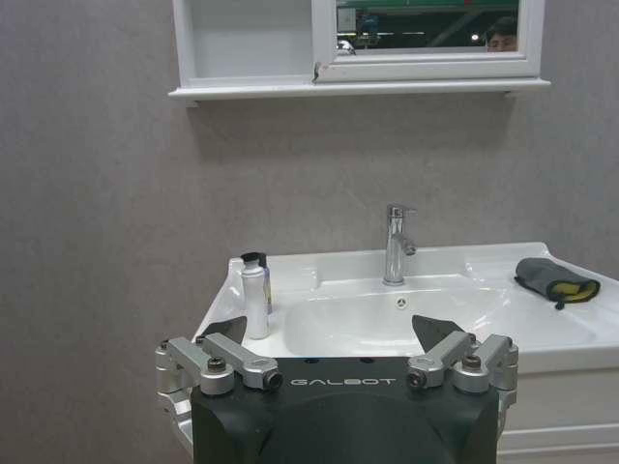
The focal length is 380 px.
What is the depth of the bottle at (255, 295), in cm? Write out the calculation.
Physical size ~ 14.3 cm
Edge pixels: (252, 253), (258, 338)
Apparent size = sqrt((258 - 252)**2 + (338 - 253)**2) = 85 px
Depth = focal length * physical size / apparent size = 380 * 14.3 / 85 = 63.9 cm
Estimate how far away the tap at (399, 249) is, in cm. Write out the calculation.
Physical size ~ 19.0 cm
Edge pixels: (398, 285), (402, 205)
Apparent size = sqrt((402 - 398)**2 + (285 - 205)**2) = 80 px
Depth = focal length * physical size / apparent size = 380 * 19.0 / 80 = 90.2 cm
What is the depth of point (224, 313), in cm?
69.1
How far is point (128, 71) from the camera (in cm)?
84.6
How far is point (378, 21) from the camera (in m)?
0.793
